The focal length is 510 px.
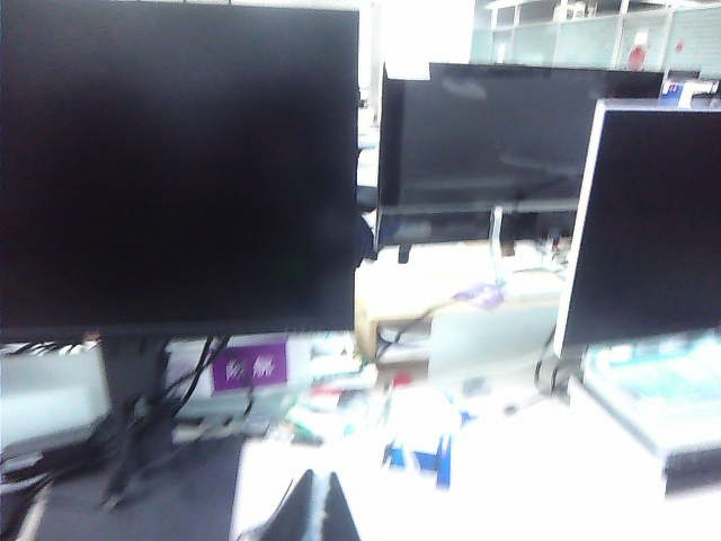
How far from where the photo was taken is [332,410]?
828 millimetres

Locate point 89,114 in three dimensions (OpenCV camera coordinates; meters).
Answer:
(-0.242, -0.136, 0.443)

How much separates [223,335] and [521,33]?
269.73 inches

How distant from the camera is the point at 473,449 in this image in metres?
0.768

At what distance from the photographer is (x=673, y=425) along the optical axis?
70.1cm

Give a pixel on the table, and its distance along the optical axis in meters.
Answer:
(507, 496), 0.685 meters

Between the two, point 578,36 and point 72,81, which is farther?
point 578,36

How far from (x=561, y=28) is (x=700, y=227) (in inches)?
259.89

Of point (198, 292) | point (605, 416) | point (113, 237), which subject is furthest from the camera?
point (605, 416)

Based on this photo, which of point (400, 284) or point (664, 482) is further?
point (400, 284)

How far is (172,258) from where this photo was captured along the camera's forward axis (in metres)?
0.498

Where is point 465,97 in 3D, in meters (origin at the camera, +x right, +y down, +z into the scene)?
(0.161, -0.294, 0.863)

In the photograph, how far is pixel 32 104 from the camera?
433mm

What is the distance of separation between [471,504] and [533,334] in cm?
31.9

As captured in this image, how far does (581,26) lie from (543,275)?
628.6 centimetres

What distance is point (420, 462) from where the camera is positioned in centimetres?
71.0

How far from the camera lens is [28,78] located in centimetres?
42.7

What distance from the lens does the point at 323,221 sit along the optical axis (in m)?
0.513
